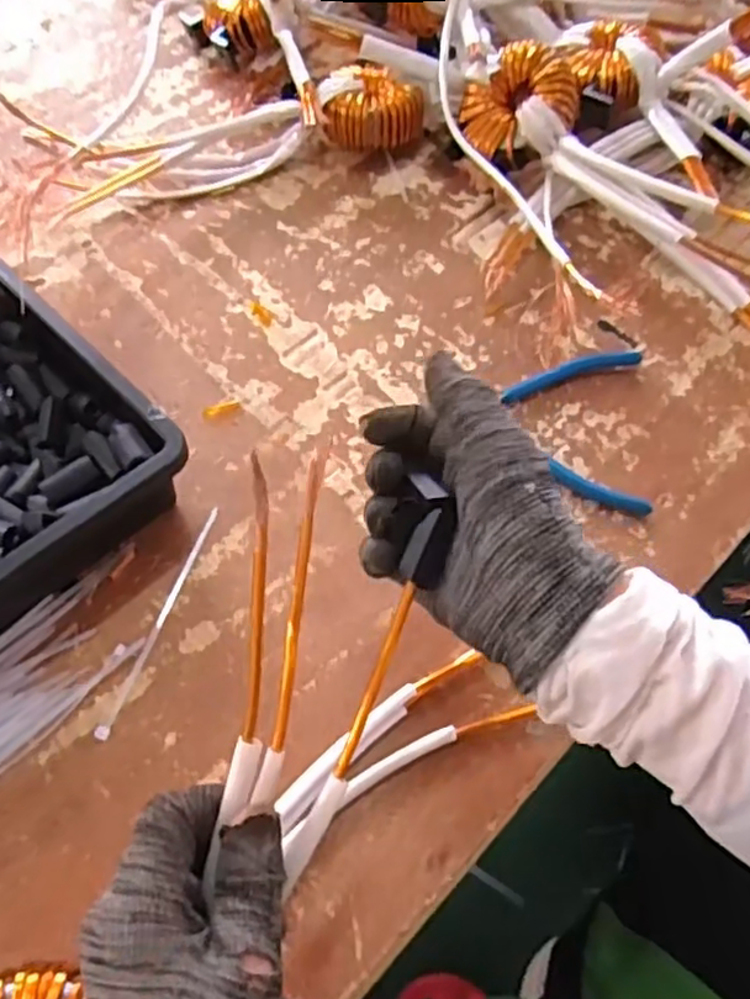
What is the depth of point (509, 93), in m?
0.586
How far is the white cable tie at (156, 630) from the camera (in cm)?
43.8
